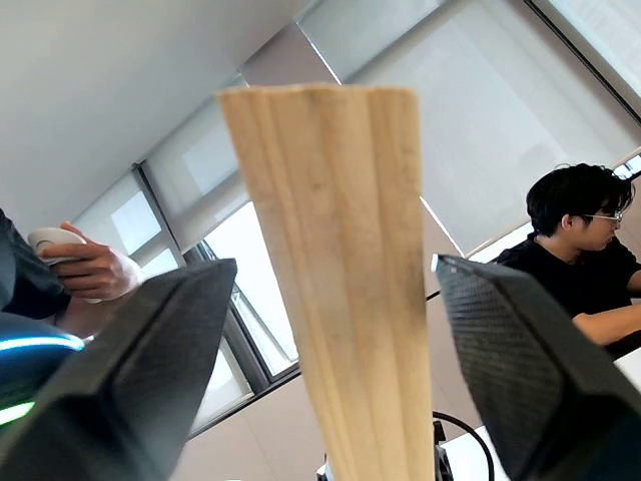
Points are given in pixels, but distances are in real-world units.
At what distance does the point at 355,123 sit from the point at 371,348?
0.224 feet

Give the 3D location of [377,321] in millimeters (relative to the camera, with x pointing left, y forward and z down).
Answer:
(-16, 97, 21)

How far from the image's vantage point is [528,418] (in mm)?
62

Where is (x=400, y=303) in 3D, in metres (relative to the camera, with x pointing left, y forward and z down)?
(-0.023, 0.097, 0.016)

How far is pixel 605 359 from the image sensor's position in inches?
2.11

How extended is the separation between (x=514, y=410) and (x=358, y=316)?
0.045m

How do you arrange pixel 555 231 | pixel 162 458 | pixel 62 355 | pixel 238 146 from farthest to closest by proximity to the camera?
pixel 555 231, pixel 62 355, pixel 238 146, pixel 162 458

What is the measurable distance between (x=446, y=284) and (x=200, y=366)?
7.2 centimetres

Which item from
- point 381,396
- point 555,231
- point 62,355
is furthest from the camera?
point 555,231

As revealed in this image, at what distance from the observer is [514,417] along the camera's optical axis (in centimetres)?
6.6

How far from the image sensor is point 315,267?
0.090 m

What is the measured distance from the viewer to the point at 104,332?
0.190 ft

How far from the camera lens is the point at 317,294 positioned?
0.093 meters

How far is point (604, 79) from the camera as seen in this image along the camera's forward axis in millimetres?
1600

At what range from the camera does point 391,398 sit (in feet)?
0.353

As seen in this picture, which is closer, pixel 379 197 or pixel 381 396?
pixel 379 197

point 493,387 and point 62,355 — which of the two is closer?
point 493,387

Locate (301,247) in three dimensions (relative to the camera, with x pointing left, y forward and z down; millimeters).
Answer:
(7, 89, -2)

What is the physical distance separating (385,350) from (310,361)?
0.026 m

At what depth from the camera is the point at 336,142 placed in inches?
3.14

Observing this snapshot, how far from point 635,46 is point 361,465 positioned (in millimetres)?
2516

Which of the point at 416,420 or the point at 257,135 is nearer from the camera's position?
the point at 257,135

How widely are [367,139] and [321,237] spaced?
29mm
